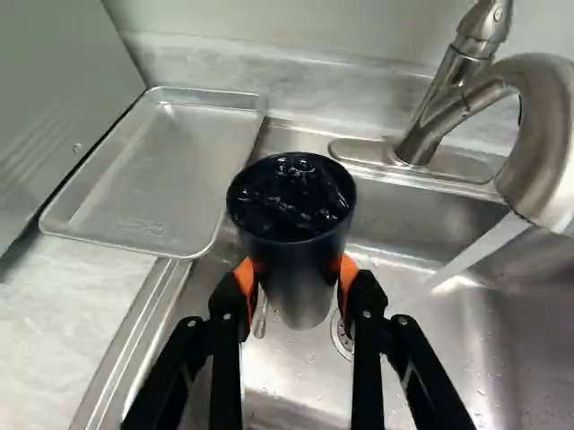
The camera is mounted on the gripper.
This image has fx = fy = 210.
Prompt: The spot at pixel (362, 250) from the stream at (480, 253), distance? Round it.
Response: 33 cm

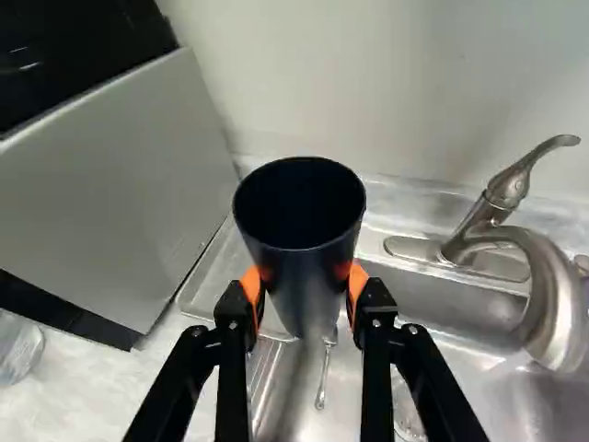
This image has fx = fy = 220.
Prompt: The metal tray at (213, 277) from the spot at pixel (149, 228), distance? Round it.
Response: 16 cm

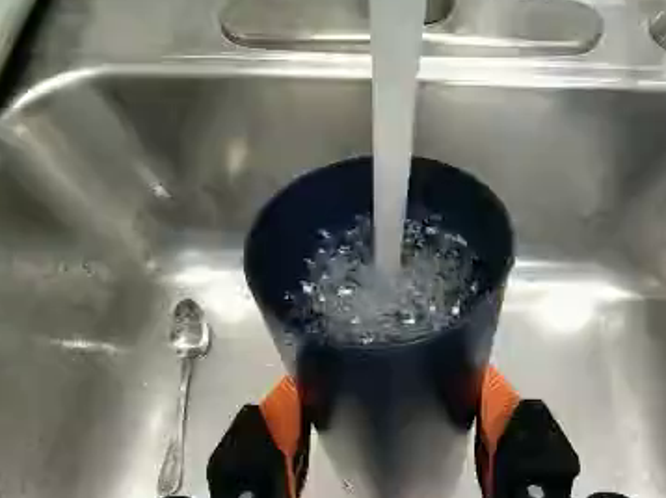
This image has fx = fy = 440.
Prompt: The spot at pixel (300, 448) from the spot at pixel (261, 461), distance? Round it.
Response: 3 cm

